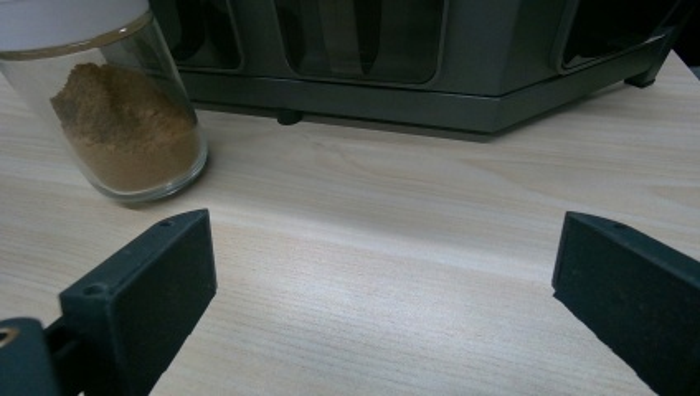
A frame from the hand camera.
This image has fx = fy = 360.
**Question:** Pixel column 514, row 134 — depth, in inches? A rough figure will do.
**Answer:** 9

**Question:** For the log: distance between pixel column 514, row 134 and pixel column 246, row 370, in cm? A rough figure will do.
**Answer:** 21

